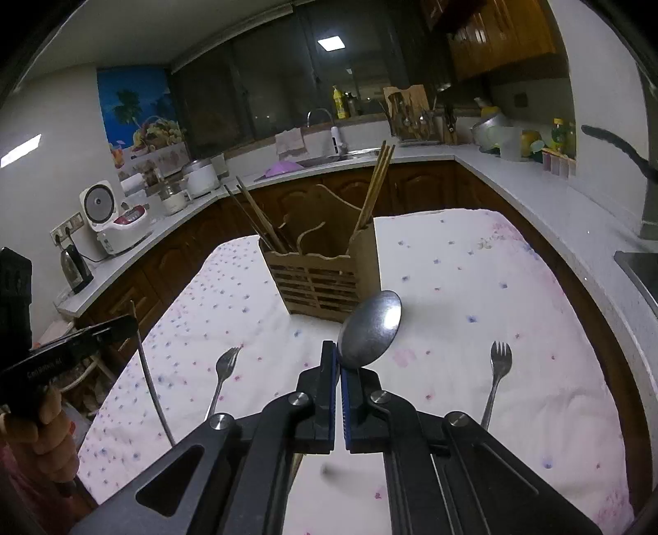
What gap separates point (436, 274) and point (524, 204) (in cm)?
32.5

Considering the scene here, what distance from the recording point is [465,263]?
0.406 metres

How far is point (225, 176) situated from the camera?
1.904 meters

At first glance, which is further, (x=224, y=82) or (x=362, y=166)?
(x=224, y=82)

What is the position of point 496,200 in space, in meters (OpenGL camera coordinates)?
(0.494, 0.250, -0.626)

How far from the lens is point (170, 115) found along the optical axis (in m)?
1.586

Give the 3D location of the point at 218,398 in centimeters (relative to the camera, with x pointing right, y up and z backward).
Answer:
(-15.5, -15.5, -28.8)

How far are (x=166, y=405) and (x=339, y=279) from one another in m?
0.317

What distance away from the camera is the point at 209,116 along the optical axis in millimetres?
1738

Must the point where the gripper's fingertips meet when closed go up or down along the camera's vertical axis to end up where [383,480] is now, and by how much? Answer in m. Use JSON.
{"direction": "down", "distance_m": 0.145}

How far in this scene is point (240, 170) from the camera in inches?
72.98

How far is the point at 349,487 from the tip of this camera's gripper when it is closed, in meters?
0.161

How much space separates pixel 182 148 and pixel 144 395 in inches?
92.80

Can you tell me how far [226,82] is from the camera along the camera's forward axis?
1.543m

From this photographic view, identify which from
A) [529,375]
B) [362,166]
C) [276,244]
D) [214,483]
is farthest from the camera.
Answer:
[362,166]

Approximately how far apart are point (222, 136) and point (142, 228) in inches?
52.09

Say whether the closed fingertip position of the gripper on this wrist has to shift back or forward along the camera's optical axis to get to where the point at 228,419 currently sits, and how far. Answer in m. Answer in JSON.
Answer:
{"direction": "back", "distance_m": 0.063}

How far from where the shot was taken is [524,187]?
0.533 m

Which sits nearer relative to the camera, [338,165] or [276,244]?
[276,244]

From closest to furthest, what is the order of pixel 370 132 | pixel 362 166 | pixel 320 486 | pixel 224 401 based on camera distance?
pixel 320 486 < pixel 224 401 < pixel 362 166 < pixel 370 132

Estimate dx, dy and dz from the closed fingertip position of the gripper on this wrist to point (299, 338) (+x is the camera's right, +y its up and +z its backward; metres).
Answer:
(-0.051, -0.043, -0.226)

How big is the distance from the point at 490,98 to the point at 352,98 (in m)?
1.053

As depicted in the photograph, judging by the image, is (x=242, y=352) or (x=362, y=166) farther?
(x=362, y=166)

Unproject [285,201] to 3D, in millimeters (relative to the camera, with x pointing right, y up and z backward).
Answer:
(-277, 463, -1383)

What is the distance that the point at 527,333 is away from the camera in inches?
10.13

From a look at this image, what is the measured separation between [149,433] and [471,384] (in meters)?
0.429

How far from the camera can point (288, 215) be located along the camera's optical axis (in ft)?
1.205
